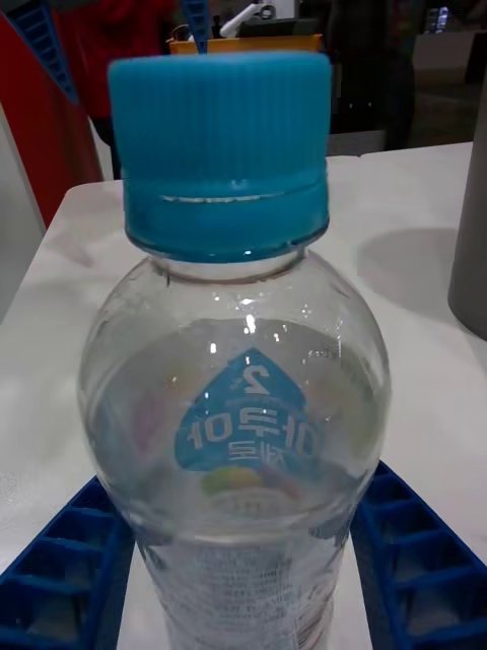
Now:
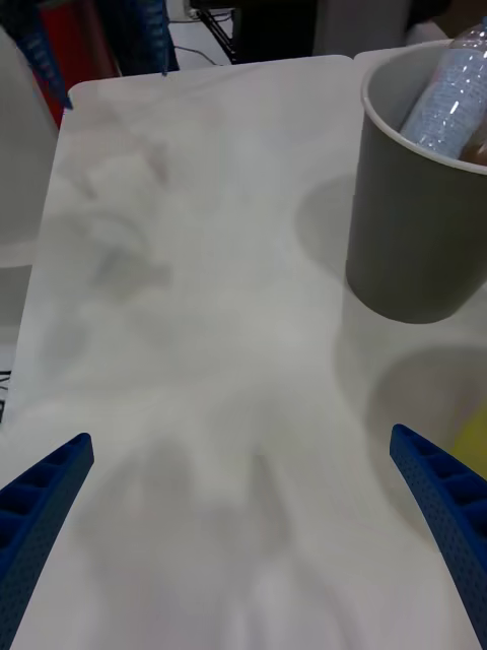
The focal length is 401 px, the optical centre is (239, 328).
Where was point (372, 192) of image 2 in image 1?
out of view
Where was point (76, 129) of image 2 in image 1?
[74, 214]
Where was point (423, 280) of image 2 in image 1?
out of view
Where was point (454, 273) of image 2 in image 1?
out of view
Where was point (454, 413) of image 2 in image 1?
out of view
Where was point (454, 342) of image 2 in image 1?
out of view
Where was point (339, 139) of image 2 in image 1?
[376, 206]
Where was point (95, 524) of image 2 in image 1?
out of view
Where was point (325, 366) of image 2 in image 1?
out of view
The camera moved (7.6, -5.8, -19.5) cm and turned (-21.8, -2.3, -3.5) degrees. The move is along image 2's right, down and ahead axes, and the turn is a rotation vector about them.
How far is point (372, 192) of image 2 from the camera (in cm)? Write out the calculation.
In image 1: out of view, so can't triangulate
Estimated depth: about 37.3 cm
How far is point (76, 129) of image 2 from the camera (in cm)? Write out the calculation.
In image 1: (74, 214)
Lens distortion: small
Without the rotation = (74, 214) rotated by (21.8, 2.3, 3.5) degrees = (73, 10)
Disparity in y = 10 - 129 = -119 px
Pixels from centre = 10 - 328 = -318 px
Depth = (focal length * move down - pixels from centre * move ahead) / disparity = (401 * (-5.8) - (-318) * (-19.5)) / (-119) = (-2325.8 - 6201) / (-119) = -8526.8 / (-119) = 71.7 cm
